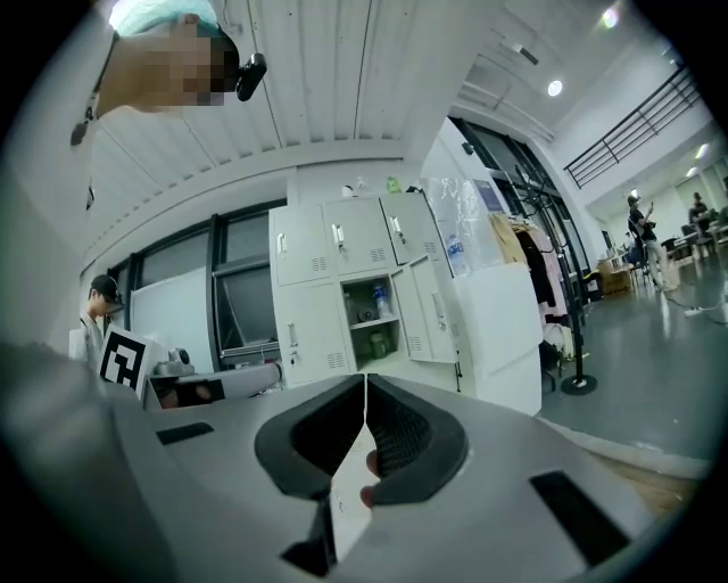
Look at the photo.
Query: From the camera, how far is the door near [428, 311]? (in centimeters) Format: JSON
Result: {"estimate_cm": 64.8}
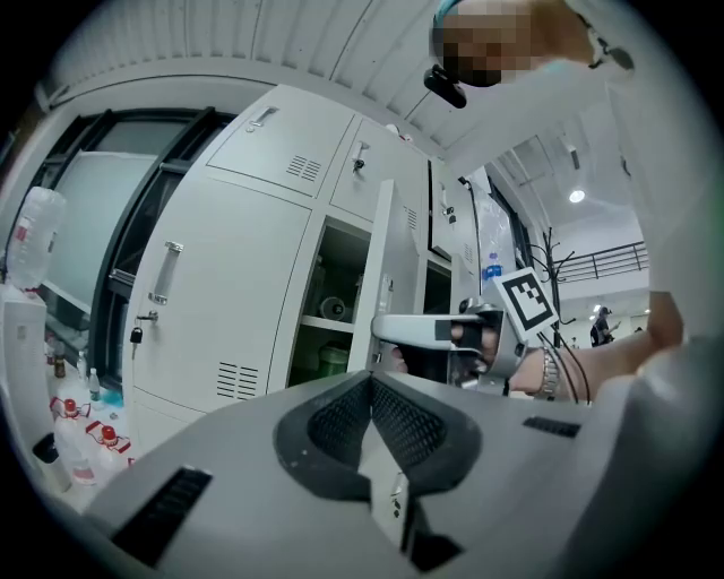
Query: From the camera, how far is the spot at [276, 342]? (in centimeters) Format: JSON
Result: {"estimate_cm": 26.5}
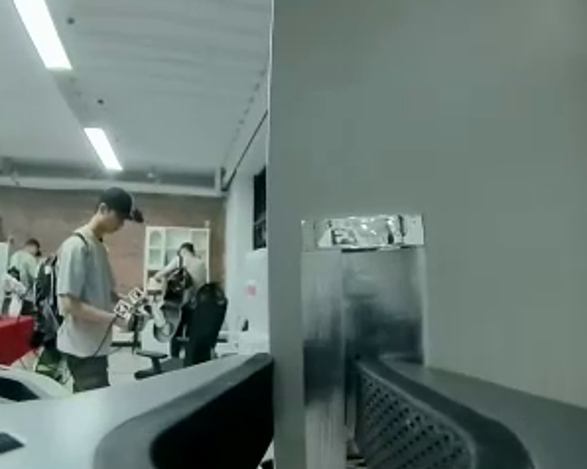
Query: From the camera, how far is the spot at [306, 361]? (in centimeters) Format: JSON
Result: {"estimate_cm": 10.8}
